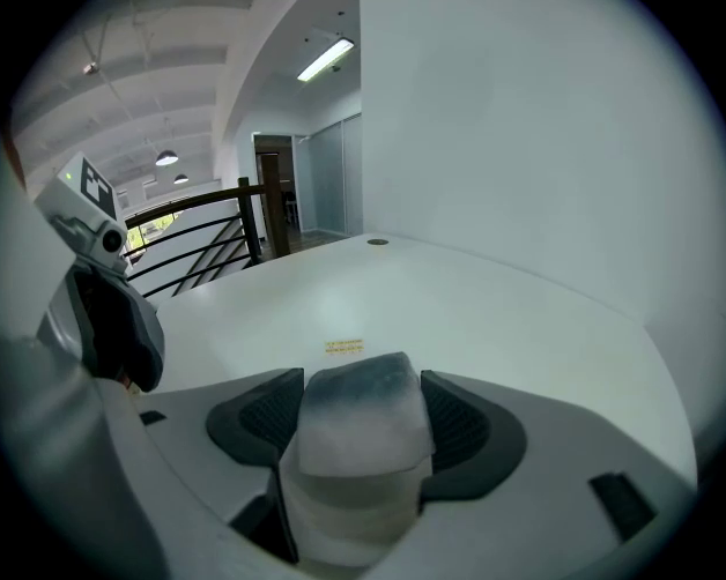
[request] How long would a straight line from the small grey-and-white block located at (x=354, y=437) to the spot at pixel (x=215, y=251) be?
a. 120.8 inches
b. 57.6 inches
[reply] a.
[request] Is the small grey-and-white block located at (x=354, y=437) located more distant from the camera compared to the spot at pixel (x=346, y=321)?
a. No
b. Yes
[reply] a.
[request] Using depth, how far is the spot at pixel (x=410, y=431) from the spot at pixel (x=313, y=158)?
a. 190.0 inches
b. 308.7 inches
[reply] a.
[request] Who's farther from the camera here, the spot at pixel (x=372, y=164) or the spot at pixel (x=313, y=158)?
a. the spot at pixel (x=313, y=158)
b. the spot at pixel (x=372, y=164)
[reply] a.
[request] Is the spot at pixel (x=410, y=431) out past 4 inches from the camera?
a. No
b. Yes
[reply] a.
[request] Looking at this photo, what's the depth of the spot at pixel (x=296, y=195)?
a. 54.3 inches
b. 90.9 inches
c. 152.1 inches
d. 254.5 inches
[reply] c.
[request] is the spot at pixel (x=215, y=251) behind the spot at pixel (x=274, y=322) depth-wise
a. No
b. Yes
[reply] b.
